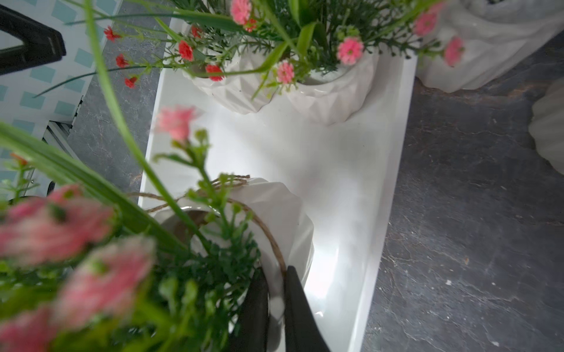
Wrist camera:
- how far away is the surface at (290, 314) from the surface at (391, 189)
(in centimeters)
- 11.1 centimeters or so.
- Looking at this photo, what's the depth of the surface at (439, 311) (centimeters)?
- Roughly 18.5 centimeters from the viewpoint.
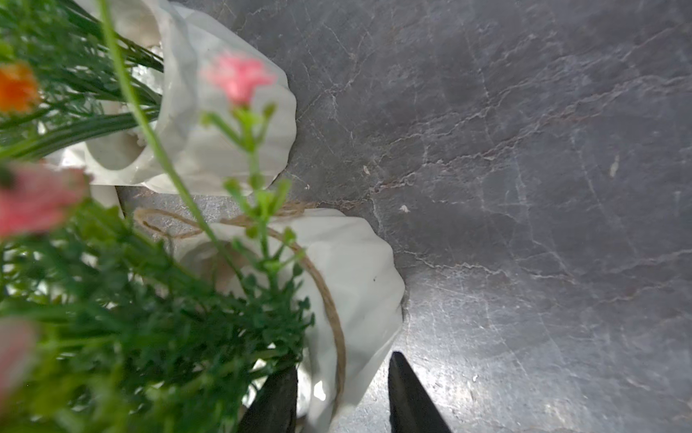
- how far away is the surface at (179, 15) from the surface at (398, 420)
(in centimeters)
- 16.8 centimeters or so.
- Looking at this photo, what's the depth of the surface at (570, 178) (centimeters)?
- Roughly 11.7 centimeters from the viewpoint.
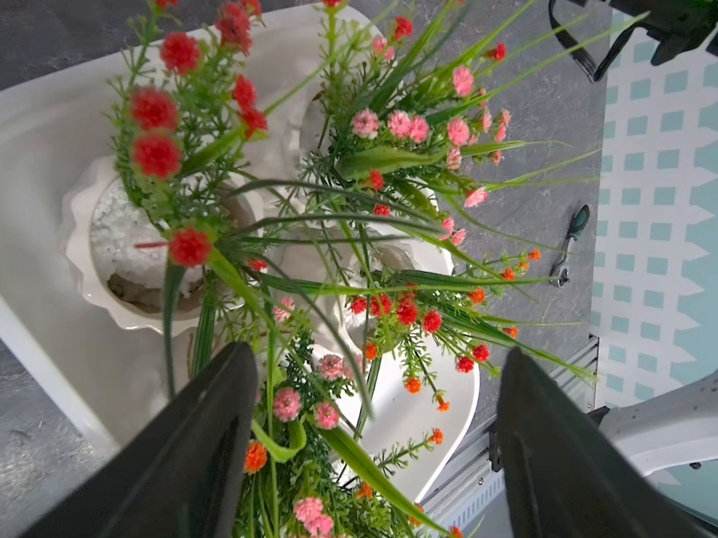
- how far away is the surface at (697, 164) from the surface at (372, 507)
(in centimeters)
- 73.6 centimeters or so.
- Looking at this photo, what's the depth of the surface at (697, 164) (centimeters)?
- Roughly 60.3 centimeters from the viewpoint.
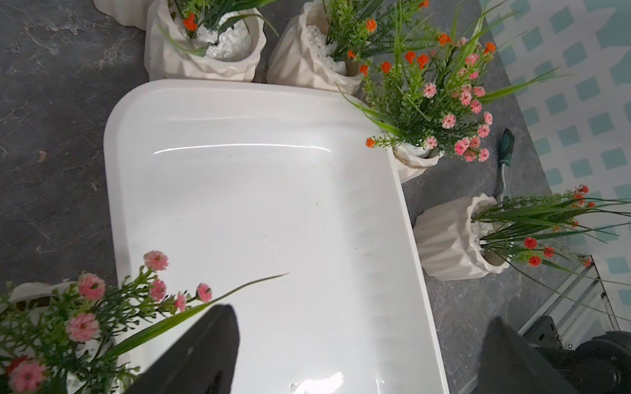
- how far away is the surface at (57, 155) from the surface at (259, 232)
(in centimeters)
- 17.0 centimeters or so.
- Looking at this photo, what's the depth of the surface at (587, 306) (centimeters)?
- Roughly 61.3 centimeters from the viewpoint.
